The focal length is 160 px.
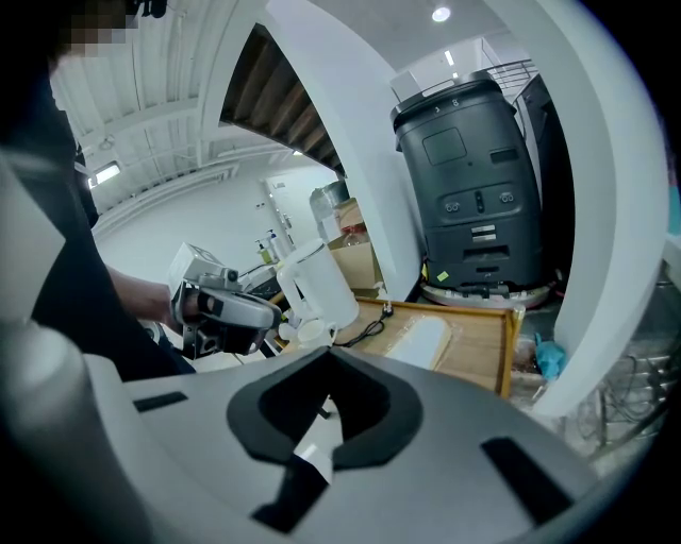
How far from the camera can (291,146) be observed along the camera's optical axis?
6.470 ft

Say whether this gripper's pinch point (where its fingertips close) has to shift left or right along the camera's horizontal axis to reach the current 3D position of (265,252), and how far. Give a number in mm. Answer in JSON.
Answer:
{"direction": "left", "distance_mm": 518}

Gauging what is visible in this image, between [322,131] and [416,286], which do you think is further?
[322,131]

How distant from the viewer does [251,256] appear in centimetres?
292.7

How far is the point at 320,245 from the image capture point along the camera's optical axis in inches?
16.67

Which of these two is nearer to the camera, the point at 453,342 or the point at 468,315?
the point at 453,342

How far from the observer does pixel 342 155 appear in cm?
66.4

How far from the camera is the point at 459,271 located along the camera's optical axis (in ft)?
2.175

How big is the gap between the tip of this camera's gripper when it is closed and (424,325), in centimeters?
30.9

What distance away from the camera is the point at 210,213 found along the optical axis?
8.067 ft

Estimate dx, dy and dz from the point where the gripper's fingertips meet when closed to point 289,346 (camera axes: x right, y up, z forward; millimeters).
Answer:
(-124, -177, 350)

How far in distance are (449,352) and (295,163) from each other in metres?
4.423

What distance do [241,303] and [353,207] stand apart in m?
1.373

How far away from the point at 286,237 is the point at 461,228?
10.646 feet

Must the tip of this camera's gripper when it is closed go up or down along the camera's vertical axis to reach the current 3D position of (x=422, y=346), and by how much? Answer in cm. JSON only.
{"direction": "down", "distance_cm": 9.4}

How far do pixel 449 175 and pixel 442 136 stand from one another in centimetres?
16.3

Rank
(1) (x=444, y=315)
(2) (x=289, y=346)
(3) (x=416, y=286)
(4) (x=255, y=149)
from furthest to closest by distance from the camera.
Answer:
(4) (x=255, y=149) > (3) (x=416, y=286) > (2) (x=289, y=346) > (1) (x=444, y=315)

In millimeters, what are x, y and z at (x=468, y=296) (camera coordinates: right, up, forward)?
(664, -124, 648)

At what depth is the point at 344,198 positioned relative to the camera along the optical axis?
6.168 feet

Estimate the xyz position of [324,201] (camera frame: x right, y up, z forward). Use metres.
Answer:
(-0.116, 0.893, 1.941)

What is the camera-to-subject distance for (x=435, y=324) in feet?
1.017

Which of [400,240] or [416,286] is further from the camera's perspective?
[416,286]

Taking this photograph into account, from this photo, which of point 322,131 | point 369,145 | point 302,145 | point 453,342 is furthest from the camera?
point 302,145

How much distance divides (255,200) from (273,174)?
2.568 ft

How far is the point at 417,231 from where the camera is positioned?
1017mm

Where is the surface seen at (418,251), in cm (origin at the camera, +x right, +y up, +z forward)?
(58.3, 13.9, 101.7)

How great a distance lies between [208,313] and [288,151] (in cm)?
385.8
